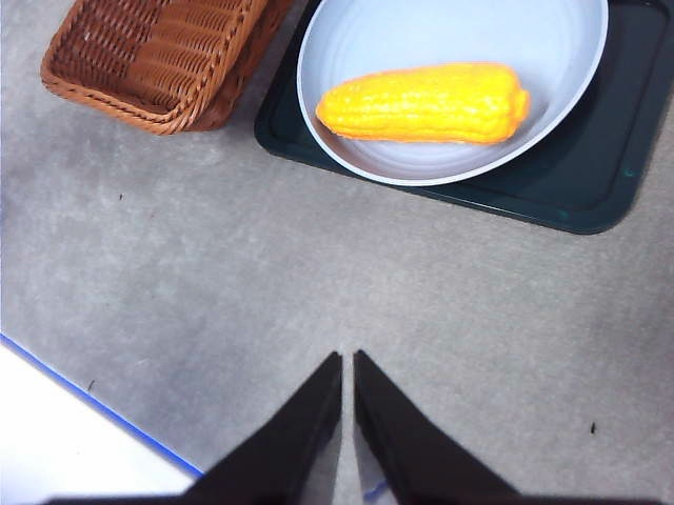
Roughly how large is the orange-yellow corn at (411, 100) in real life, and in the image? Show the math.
Actual size ≈ 13.0 cm
Edges: (323, 98), (529, 104)
Size in the image = √((529 − 323)² + (104 − 98)²) = 206 px
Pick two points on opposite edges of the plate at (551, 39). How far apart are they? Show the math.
Actual size ≈ 18.2 cm
Edges: (298, 93), (582, 93)
Size in the image = 582 − 298 = 284 px
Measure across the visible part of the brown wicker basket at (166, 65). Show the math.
Actual size ≈ 18.2 cm
Edges: (41, 67), (255, 67)
Size in the image = 255 − 41 = 214 px
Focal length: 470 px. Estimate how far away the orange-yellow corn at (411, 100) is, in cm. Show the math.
Distance = focal length × actual size ÷ size in the image = 470 × 13.0 ÷ 206 = 29.7 cm
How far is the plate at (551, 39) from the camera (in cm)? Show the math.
Distance = focal length × actual size ÷ size in the image = 470 × 18.2 ÷ 284 = 30.1 cm
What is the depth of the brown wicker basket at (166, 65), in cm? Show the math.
Distance = focal length × actual size ÷ size in the image = 470 × 18.2 ÷ 214 = 40.0 cm
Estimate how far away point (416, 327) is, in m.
0.294
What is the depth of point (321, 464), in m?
0.084
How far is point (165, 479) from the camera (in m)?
0.328
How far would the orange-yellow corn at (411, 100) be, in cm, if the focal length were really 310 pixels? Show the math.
Distance = focal length × actual size ÷ size in the image = 310 × 13.0 ÷ 206 = 19.6 cm
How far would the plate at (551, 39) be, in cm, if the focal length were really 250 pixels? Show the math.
Distance = focal length × actual size ÷ size in the image = 250 × 18.2 ÷ 284 = 16.0 cm
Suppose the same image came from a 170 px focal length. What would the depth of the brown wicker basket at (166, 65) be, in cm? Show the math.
Distance = focal length × actual size ÷ size in the image = 170 × 18.2 ÷ 214 = 14.5 cm
